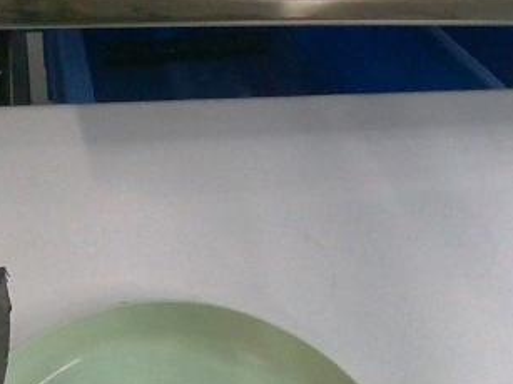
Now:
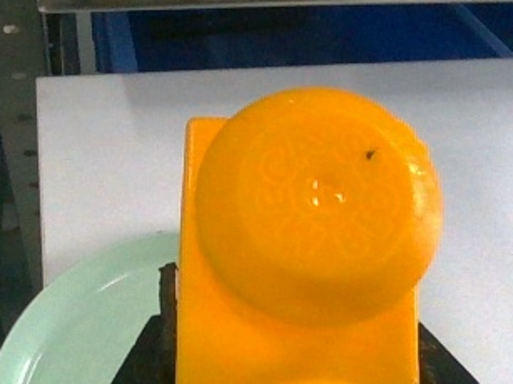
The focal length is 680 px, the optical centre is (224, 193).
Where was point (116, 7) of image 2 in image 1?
[68, 24]
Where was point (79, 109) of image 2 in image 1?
[23, 146]
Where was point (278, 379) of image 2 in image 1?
out of view
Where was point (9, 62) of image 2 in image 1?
out of view
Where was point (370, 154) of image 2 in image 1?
moved
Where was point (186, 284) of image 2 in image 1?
moved
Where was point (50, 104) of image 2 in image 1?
out of view
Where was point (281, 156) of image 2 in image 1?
moved
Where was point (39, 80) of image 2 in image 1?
out of view
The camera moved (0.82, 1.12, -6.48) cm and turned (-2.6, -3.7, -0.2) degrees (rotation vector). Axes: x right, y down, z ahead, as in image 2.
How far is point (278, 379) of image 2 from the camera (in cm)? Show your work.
Same point in image 1: out of view, so can't triangulate
Depth by eye ≈ 7.6 cm
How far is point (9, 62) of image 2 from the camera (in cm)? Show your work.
Same point in image 1: out of view, so can't triangulate
Depth by eye ≈ 55.2 cm
